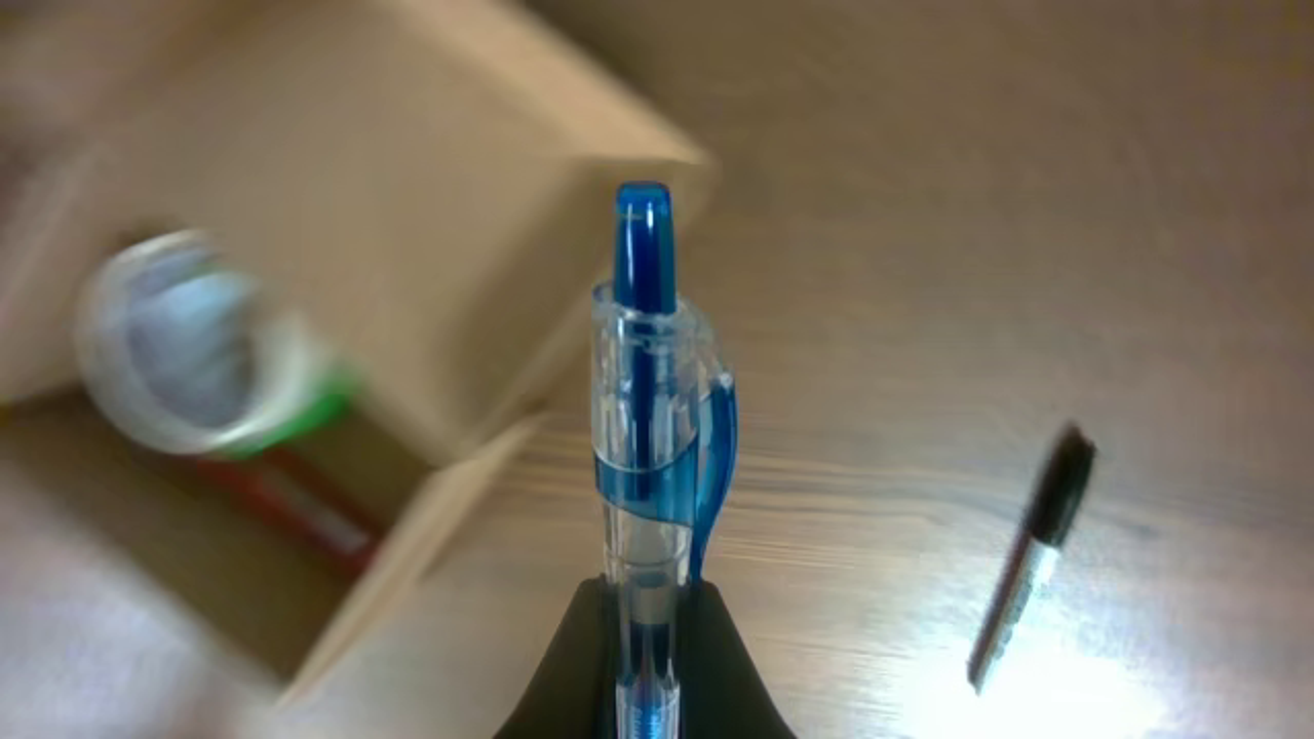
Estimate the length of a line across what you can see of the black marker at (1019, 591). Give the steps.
True size ≈ 13.7 cm
Endpoints: (980, 691), (1082, 435)
Size in pixels = √((1082 − 980)² + (691 − 435)²) = 276 px
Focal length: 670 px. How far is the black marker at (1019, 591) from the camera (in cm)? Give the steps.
Depth = focal length × true size ÷ size in pixels = 670 × 13.7 ÷ 276 = 33.3 cm
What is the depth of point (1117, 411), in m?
0.30
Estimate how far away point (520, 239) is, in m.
0.27
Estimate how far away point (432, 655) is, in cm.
37.3
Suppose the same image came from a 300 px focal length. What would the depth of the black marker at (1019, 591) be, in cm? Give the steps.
Depth = focal length × true size ÷ size in pixels = 300 × 13.7 ÷ 276 = 14.9 cm
